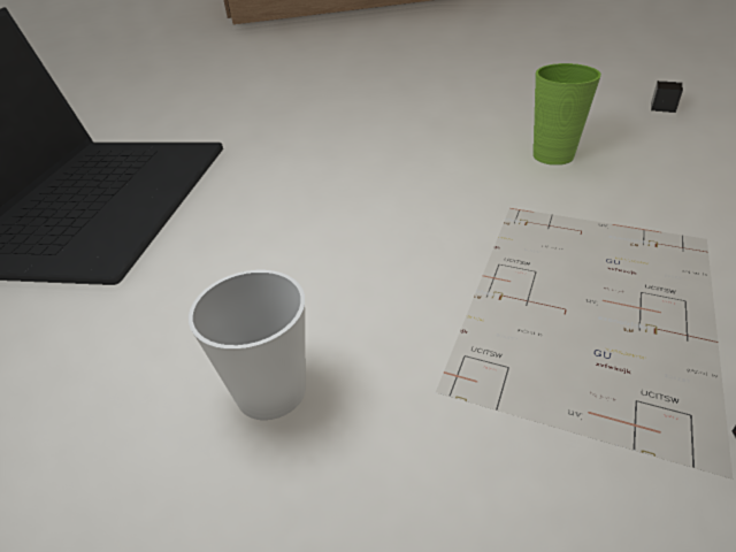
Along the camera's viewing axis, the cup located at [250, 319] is 0.428 m out.
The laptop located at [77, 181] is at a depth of 0.734 m.
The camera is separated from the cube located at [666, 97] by 0.806 m.
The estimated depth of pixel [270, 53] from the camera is 1.201 m.
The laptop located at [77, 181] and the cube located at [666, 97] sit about 0.884 m from each other.
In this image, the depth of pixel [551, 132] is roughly 0.679 m.
